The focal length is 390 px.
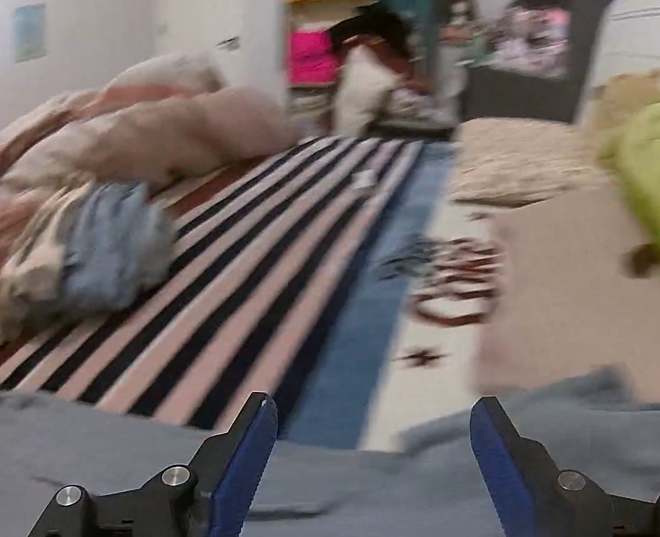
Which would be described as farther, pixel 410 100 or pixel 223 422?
pixel 410 100

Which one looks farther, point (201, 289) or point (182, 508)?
point (201, 289)

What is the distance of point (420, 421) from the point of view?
307mm

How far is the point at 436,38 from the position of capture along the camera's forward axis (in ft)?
7.777

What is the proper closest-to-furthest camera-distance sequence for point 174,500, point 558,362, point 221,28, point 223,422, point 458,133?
1. point 174,500
2. point 558,362
3. point 223,422
4. point 458,133
5. point 221,28

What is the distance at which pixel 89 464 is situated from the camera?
0.265 m

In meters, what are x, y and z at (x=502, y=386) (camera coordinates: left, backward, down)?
(-0.145, -0.294, 0.099)

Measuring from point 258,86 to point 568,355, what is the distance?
3208 millimetres

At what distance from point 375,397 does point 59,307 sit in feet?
1.367

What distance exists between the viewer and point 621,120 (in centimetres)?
62.7

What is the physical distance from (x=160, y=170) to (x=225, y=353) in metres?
0.576

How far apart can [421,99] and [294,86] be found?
48.20 inches

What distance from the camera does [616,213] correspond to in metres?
0.414

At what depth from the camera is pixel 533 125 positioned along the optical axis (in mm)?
1020

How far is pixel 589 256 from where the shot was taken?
37.2 cm

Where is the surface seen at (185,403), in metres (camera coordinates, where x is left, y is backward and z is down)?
(0.142, -0.340, 0.127)

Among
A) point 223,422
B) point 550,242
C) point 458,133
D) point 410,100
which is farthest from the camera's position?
point 410,100

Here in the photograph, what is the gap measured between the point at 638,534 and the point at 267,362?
369mm

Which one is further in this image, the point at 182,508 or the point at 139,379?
the point at 139,379

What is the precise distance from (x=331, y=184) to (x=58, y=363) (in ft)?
2.120

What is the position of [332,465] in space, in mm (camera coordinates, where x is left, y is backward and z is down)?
(1, -245, 136)

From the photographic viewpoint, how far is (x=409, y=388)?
34.3cm

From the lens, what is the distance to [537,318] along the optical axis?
0.330 meters
